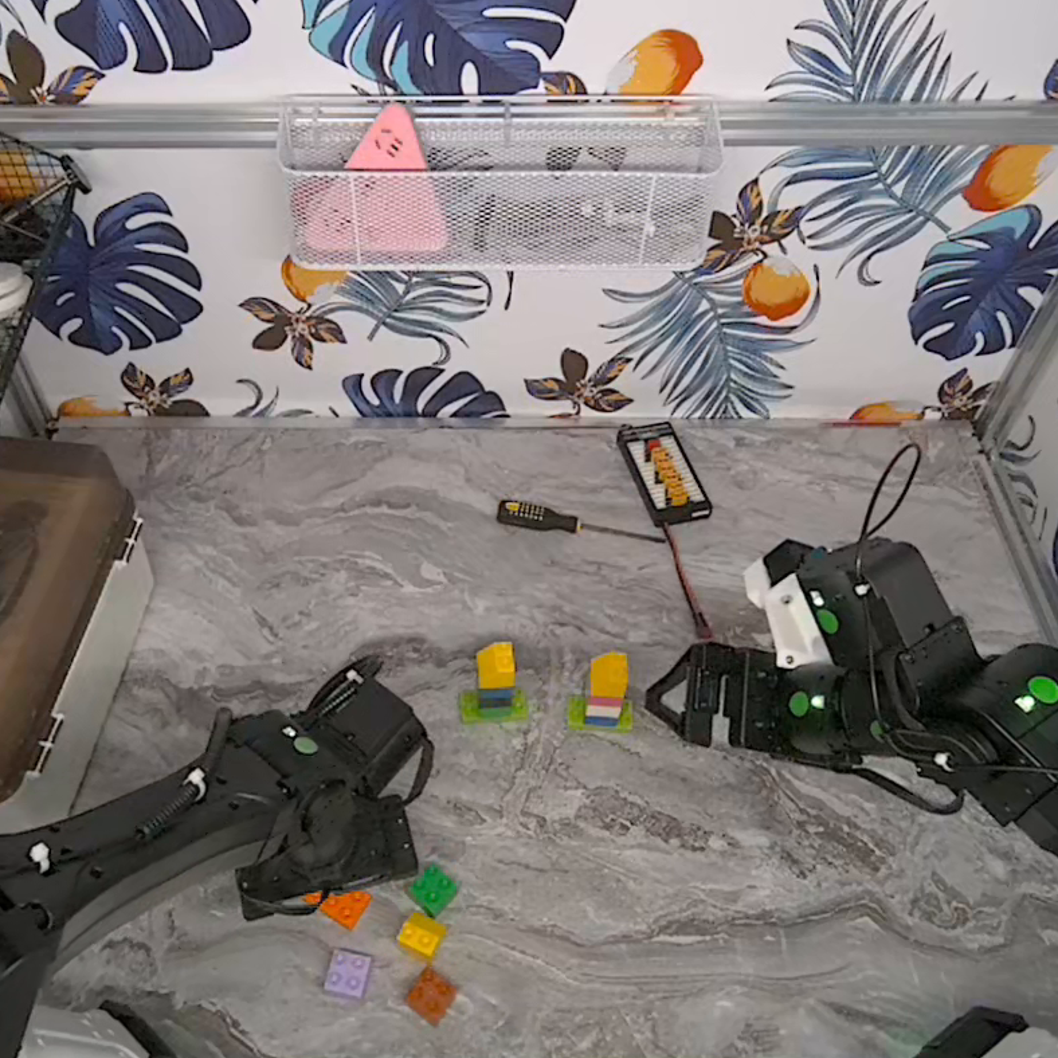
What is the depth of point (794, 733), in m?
0.633
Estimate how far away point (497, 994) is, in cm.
82.8
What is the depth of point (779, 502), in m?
1.162
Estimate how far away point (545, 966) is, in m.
0.840
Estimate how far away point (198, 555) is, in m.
1.112
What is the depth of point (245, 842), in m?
0.571
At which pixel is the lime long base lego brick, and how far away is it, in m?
(473, 705), 0.966 m
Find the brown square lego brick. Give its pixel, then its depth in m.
(433, 996), 0.814 m
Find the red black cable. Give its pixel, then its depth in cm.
(676, 548), 111.3 cm
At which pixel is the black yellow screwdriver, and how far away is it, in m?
(510, 510), 1.117 m
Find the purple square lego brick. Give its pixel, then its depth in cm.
(345, 974), 82.2 cm
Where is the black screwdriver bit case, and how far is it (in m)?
(671, 489), 1.148 m
